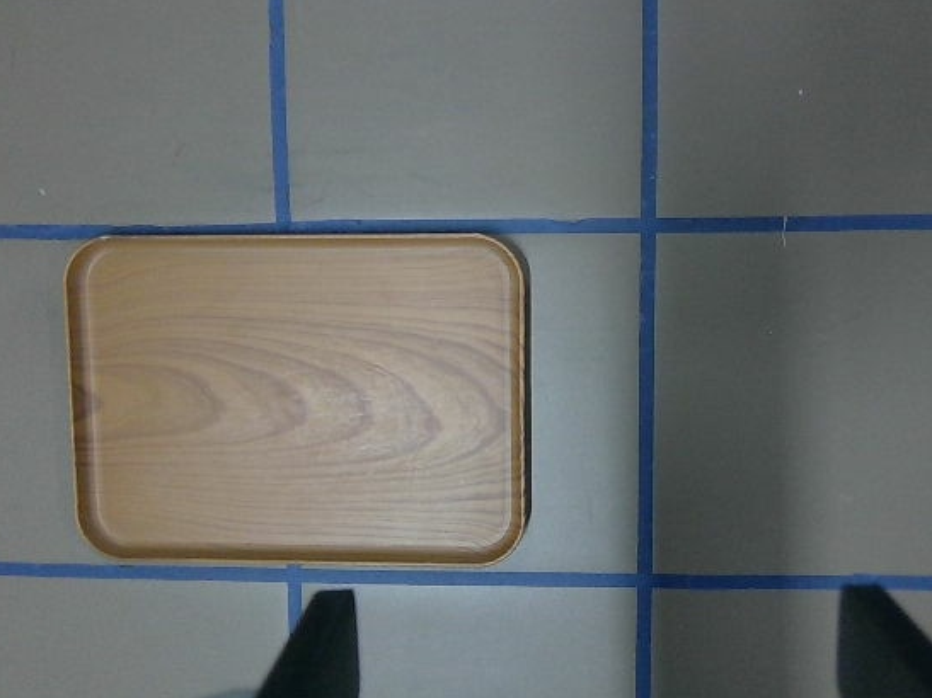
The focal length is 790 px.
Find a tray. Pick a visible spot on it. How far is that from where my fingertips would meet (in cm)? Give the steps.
Where the fingertips would meet: at (592, 605), depth ≈ 16.0 cm
Tray: at (297, 397), depth ≈ 53.5 cm
Forward = object depth - fingertip depth = 53.5 - 16.0 = 37.5 cm
Right of the fingertips ≈ -17.2 cm
Down from the fingertips ≈ -0.5 cm
Straight-line distance = sqrt(forward^2 + right^2 + down^2) = sqrt(37.5^2 + (-17.2)^2 + (-0.5)^2) = 41.3 cm
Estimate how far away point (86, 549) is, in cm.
55.3
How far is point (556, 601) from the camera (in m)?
0.540
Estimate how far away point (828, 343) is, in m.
0.515
